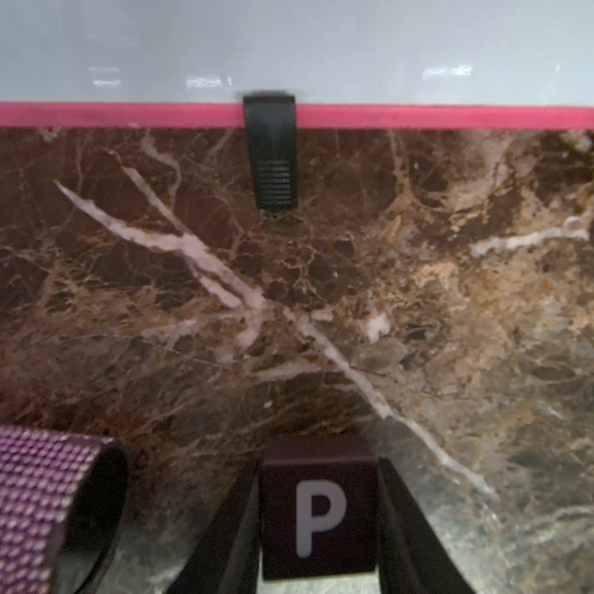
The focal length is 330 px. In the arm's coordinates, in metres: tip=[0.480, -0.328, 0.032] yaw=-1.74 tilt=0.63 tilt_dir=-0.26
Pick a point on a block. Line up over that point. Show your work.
Block: at (320, 473)
Where the gripper would land: (316, 476)
Error right in the image ≈ 0.000 m
Error up in the image ≈ 0.006 m
Image right, in the arm's axes = (cos(yaw), sin(yaw)) = (cos(-1.74), sin(-1.74)) = (-0.168, -0.986)
Image up, in the arm's axes = (-sin(yaw), cos(yaw)) = (0.986, -0.168)
Move = error right × image right + error up × image up = 0.000 × (-0.168, -0.986) + 0.006 × (0.986, -0.168) = (0.006, -0.001) m
Target = tip + move = (0.480, -0.328) + (0.006, -0.001) = (0.486, -0.329) m
Distance to move = √(0.006² + (-0.001)²) = 0.006 m
Lined up before the move (within 0.02 m)? 0.006 < 0.02, so yes
